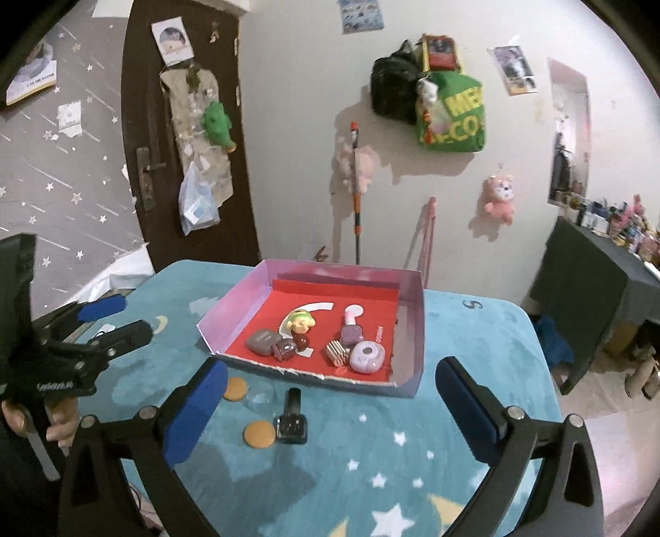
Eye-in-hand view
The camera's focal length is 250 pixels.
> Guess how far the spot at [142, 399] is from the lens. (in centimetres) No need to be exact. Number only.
29
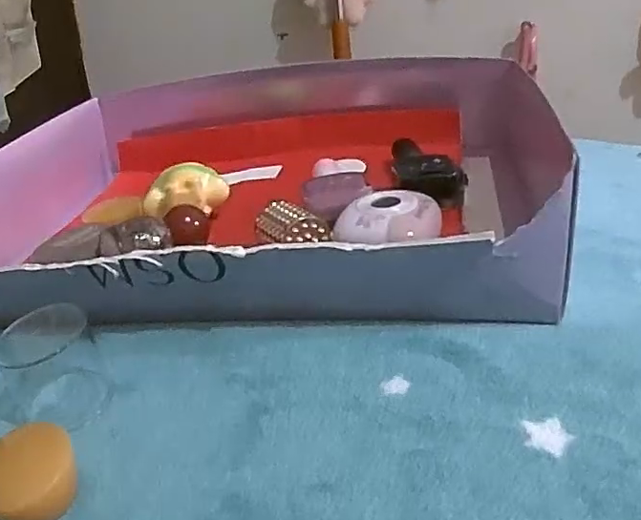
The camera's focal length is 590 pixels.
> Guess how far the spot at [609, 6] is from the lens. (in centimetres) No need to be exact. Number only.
108
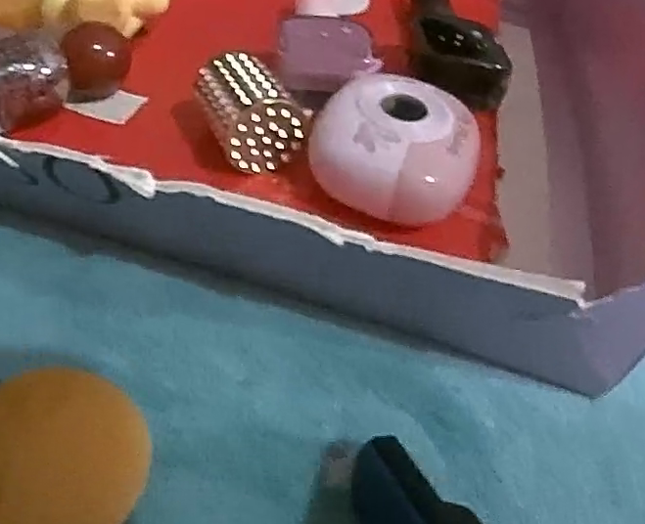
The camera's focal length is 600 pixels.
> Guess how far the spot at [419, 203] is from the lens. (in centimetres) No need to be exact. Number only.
15
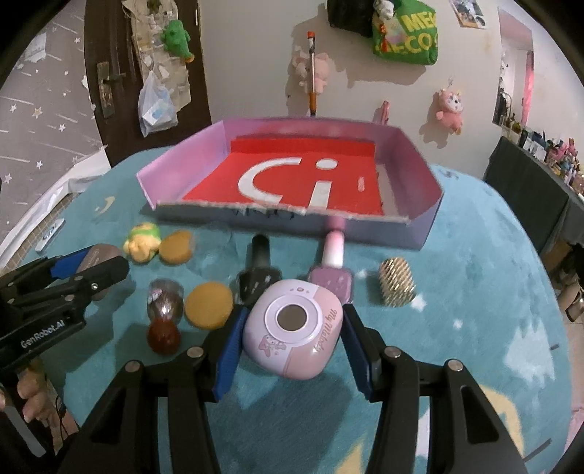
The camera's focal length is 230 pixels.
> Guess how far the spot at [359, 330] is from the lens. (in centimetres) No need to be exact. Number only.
9
